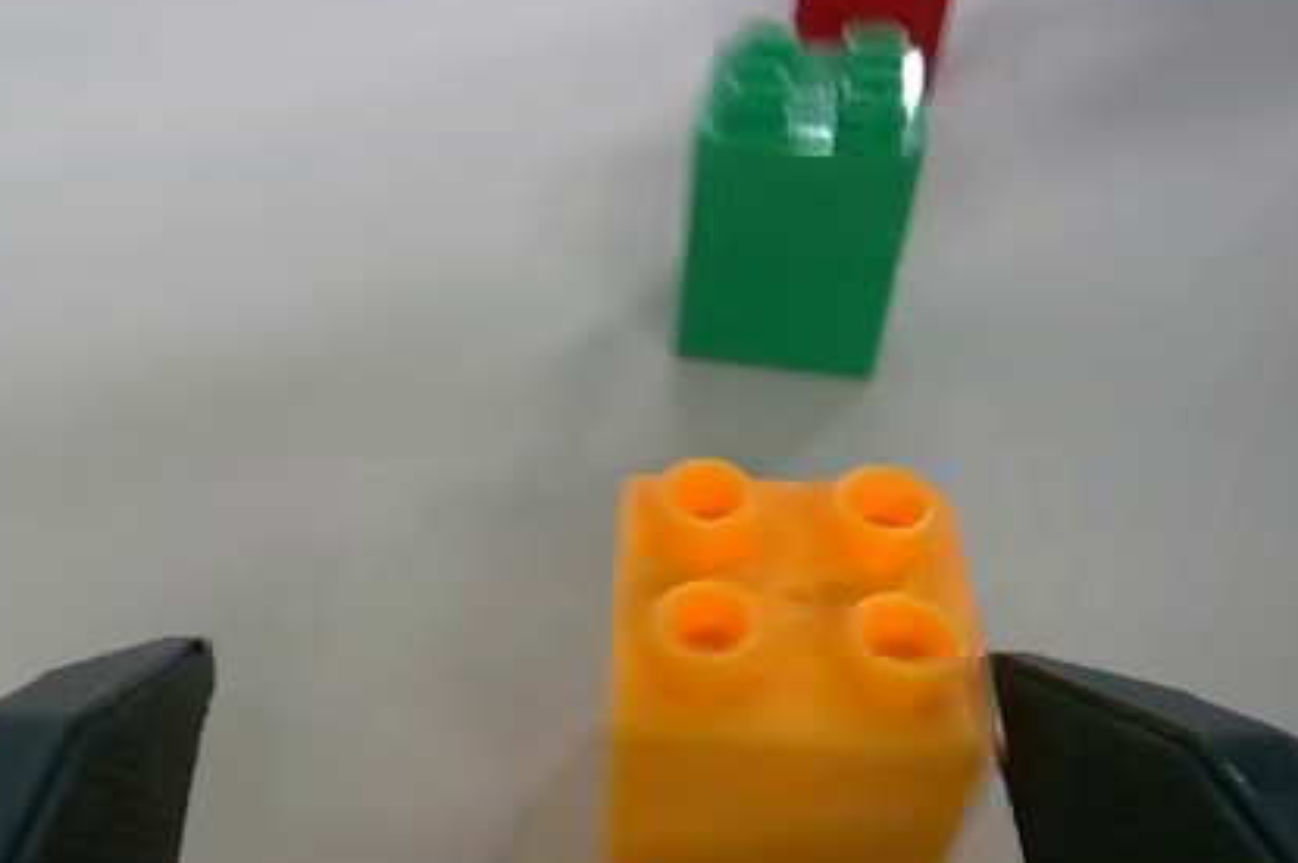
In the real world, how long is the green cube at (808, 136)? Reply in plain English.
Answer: Tip to tip, the green cube at (808, 136) measures about 1.8 in.
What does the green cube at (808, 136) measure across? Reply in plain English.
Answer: Width-wise, the green cube at (808, 136) comes in at 1.2 in.
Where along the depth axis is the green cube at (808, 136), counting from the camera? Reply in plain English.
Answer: Looking through the camera, the green cube at (808, 136) is about 6.7 in away.
